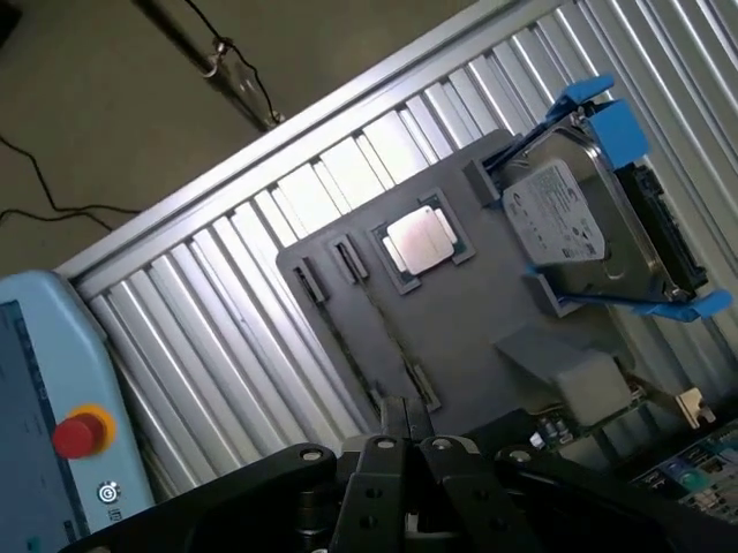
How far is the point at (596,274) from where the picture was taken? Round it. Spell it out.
Twenty-six centimetres.
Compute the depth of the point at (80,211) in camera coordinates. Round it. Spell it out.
One hundred twenty-two centimetres.
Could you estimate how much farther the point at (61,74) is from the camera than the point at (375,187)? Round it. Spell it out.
Eighty-seven centimetres.
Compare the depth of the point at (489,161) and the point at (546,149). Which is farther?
The point at (489,161).
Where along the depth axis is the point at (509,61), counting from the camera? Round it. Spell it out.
Thirty-five centimetres.
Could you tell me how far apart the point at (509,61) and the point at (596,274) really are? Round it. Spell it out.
Twenty centimetres.
